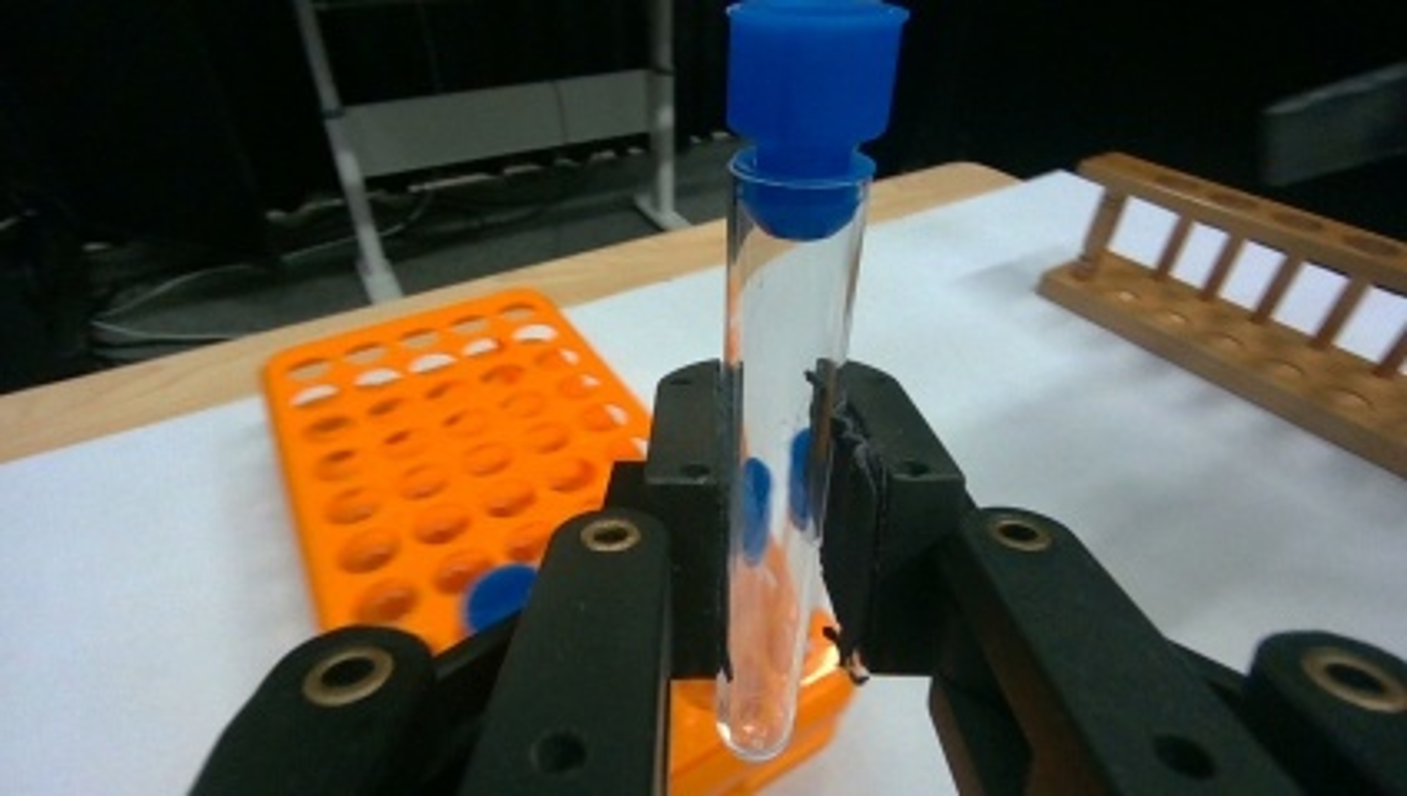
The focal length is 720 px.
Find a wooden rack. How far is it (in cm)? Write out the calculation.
Location: (1335, 389)
Endpoints: (1215, 378), (1298, 212)
Apparent size = √((1298 - 1215)² + (378 - 212)²) = 186 px
Real size ≈ 8.8 cm
Distance from the camera = focal length × real size / apparent size = 720 × 8.8 / 186 = 34.1 cm
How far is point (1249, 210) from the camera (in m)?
0.36
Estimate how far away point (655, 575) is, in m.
0.07
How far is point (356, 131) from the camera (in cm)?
149.7
